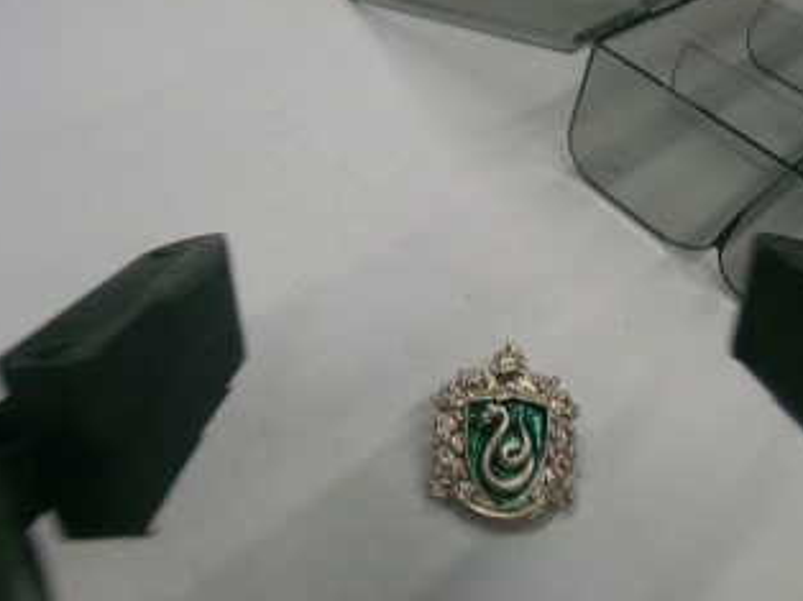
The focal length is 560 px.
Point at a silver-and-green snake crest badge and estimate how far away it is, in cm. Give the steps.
Pixel: (507, 415)
Edge pixels: (500, 525), (511, 346)
Span in pixels = sqrt((511 - 500)**2 + (525 - 346)**2) = 179 px
Actual span ~ 4.2 cm
Distance from the camera = focal length * actual span / span in pixels = 560 * 4.2 / 179 = 13.1 cm
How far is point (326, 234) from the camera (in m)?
0.162
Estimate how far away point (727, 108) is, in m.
0.220
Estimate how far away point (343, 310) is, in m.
0.148
